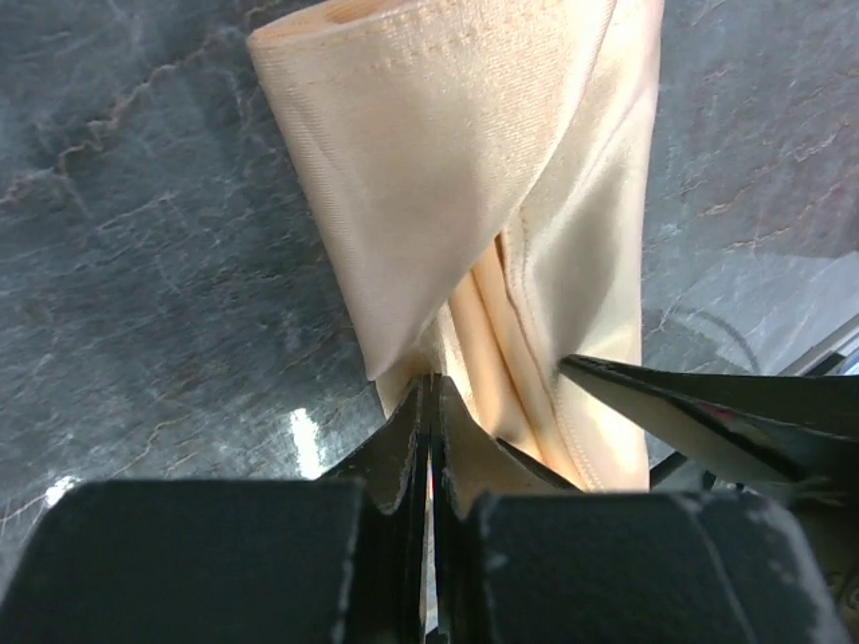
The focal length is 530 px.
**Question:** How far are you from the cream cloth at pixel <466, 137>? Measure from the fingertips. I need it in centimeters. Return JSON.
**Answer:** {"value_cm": 7.1}

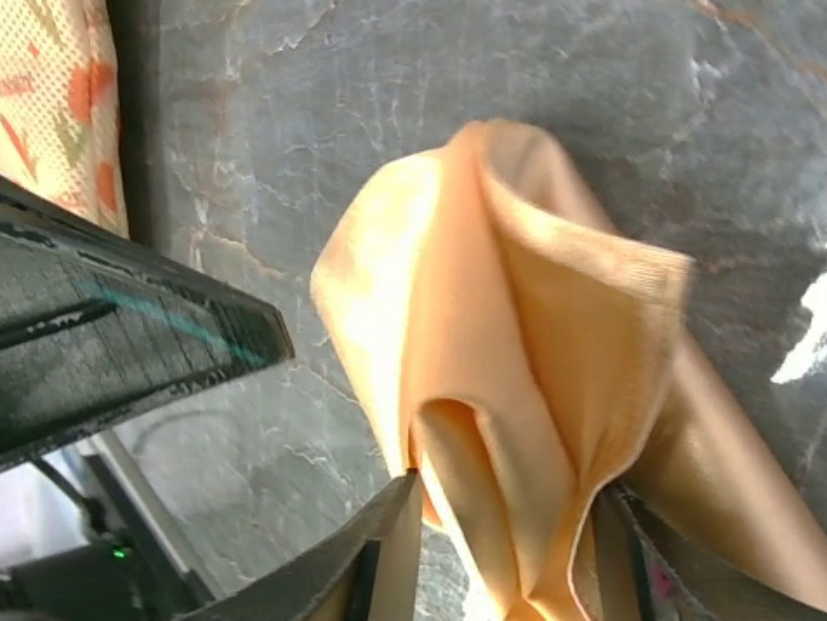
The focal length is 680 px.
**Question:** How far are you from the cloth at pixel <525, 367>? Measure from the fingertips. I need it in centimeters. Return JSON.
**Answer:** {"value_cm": 3.1}

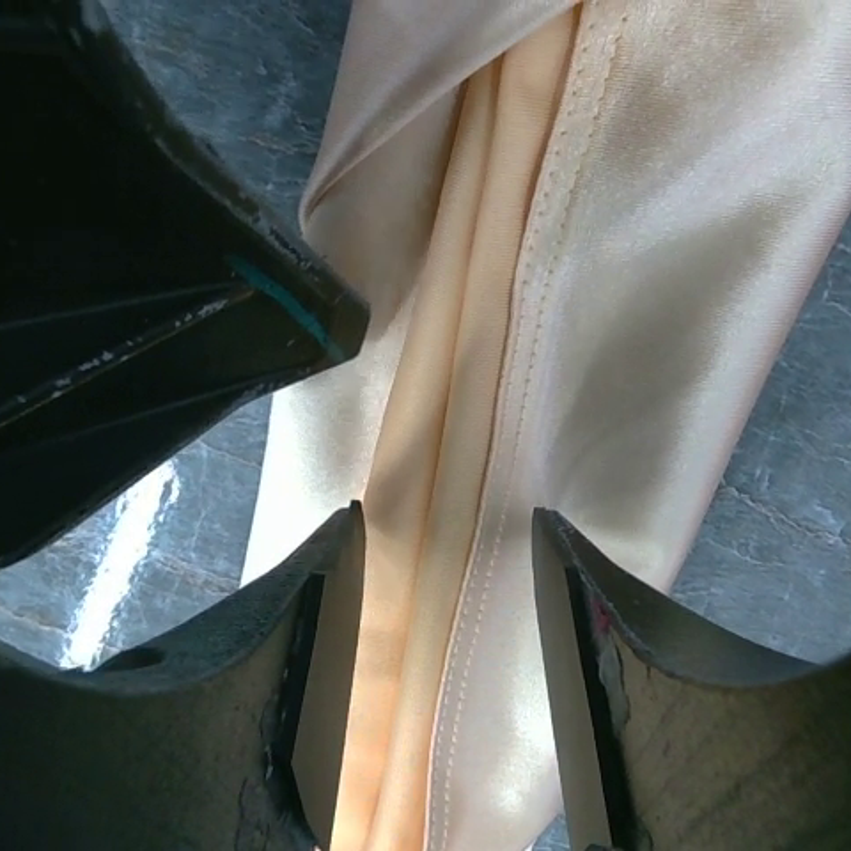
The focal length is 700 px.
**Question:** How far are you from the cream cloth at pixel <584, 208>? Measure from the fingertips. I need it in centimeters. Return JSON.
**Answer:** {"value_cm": 7.0}

